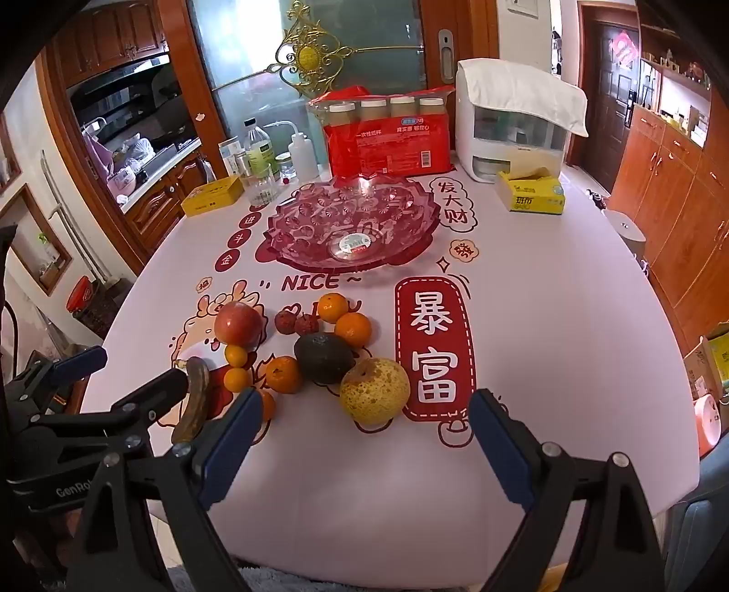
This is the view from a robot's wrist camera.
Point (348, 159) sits 0.54 m from the camera.
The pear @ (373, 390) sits 0.25 m from the camera.
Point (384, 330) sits 0.36 m from the camera.
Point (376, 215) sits 0.50 m from the camera.
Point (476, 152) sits 0.49 m from the camera.
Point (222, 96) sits 0.55 m from the camera.
